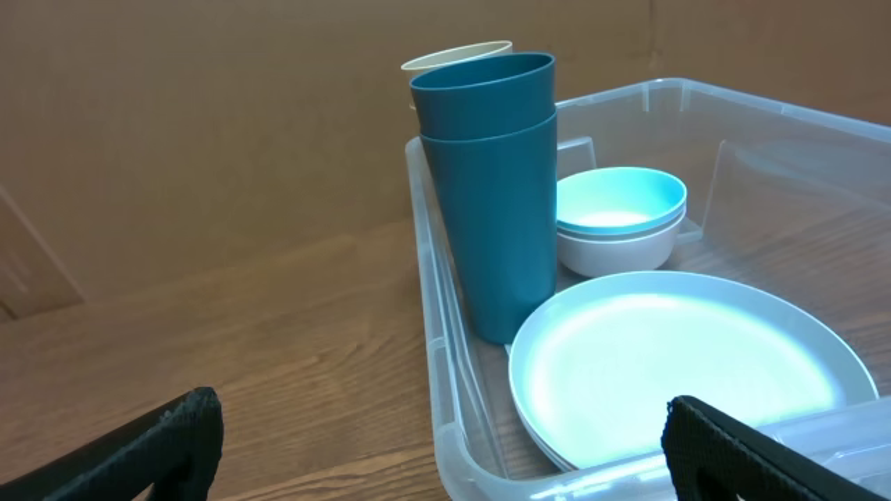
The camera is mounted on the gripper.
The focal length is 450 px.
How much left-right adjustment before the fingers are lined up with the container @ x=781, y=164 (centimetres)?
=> 24.7 right
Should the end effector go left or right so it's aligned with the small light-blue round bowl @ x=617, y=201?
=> right
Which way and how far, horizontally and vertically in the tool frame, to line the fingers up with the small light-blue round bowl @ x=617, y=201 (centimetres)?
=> 16.4 right / 7.6 down
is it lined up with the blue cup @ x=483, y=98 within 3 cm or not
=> no
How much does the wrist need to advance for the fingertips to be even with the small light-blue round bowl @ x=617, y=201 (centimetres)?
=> 34.4
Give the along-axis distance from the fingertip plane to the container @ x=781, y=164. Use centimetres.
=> 25.5
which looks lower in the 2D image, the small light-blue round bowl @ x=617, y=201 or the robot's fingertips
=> the robot's fingertips
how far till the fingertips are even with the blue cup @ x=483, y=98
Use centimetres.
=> 18.4
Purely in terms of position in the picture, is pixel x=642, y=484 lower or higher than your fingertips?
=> lower
